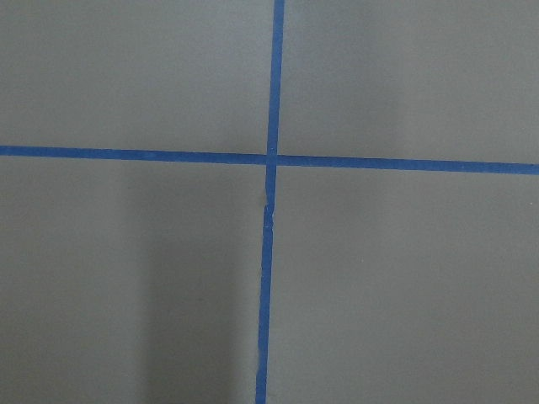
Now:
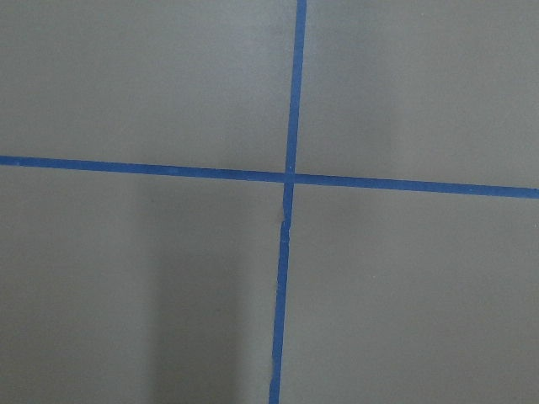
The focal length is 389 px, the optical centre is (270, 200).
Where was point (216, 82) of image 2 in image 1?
[191, 60]
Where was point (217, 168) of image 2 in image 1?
[196, 152]
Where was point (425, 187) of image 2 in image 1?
[415, 165]
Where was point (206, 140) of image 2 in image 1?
[183, 122]
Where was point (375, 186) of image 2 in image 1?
[362, 166]
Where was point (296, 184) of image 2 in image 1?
[278, 166]
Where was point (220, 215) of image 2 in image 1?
[200, 201]
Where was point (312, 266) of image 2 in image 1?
[297, 251]
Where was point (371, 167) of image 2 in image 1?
[358, 146]
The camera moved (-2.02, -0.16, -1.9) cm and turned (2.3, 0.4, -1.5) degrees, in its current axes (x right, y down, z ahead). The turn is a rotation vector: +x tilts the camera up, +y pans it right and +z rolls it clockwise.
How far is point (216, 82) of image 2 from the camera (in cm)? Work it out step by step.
In image 1: (191, 60)
Lens distortion: small
With the camera's turn undone = (191, 60) rotated by (-2.3, -0.4, 1.5) degrees = (193, 75)
Shift in x = 193 - 216 = -23 px
Pixels from centre = 193 - 270 = -77 px
Depth = (focal length × move right - pixels from centre × move ahead) / shift = (389 × (-2.02) - (-77) × (-1.9)) / (-23) = (-785.78 - 146.3) / (-23) = -932.08 / (-23) = 40.5 cm
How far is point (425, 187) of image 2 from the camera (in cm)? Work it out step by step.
In image 1: (415, 165)
Lens distortion: small
With the camera's turn undone = (415, 165) rotated by (-2.3, -0.4, 1.5) degrees = (412, 185)
Shift in x = 412 - 425 = -13 px
Pixels from centre = 412 - 270 = 142 px
Depth = (focal length × move right - pixels from centre × move ahead) / shift = (389 × (-2.02) - 142 × (-1.9)) / (-13) = (-785.78 - (-269.8)) / (-13) = -515.98 / (-13) = 39.7 cm
